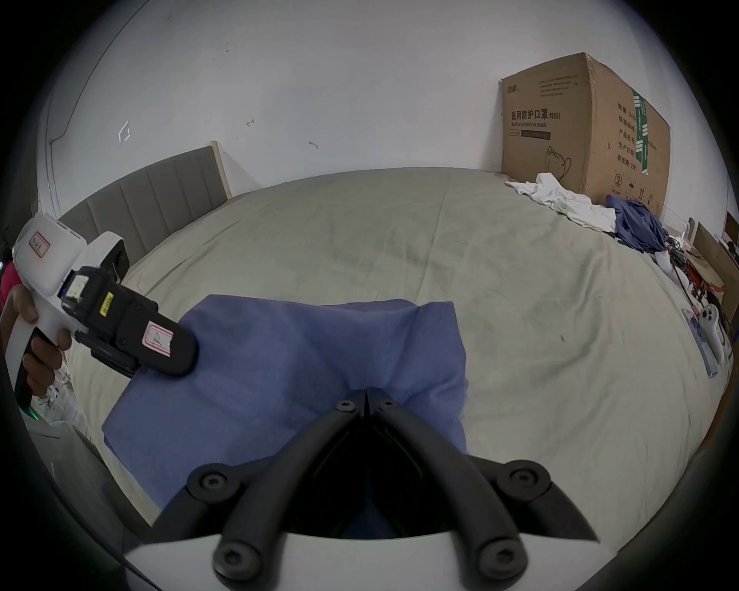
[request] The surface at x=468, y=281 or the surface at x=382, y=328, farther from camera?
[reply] surface at x=468, y=281
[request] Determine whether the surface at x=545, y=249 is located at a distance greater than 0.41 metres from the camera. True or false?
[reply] false
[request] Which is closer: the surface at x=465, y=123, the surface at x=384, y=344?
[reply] surface at x=384, y=344
